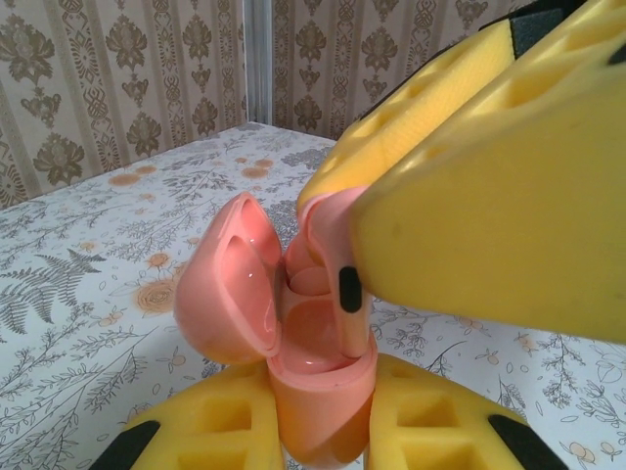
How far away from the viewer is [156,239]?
16.12 inches

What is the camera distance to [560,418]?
25.5 cm

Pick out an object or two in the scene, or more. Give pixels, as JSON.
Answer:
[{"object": "open charging case", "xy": [235, 294]}]

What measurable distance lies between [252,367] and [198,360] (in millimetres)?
223

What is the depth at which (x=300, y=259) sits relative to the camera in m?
0.092

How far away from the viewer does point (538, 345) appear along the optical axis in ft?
1.017

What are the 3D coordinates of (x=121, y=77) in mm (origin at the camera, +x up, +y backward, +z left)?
(236, -565, 291)

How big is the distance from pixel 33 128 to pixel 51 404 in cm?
39.4

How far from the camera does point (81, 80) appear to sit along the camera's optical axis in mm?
517

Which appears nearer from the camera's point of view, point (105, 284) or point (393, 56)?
point (105, 284)

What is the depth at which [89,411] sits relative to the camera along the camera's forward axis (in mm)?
241

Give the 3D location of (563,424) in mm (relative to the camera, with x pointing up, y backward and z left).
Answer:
(-125, -251, -165)

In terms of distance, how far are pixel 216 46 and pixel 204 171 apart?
11.56 inches

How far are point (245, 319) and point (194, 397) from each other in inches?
0.83

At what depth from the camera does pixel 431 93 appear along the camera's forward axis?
0.252 feet

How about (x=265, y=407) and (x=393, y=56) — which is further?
(x=393, y=56)

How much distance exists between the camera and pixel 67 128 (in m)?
0.519

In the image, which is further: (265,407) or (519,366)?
(519,366)
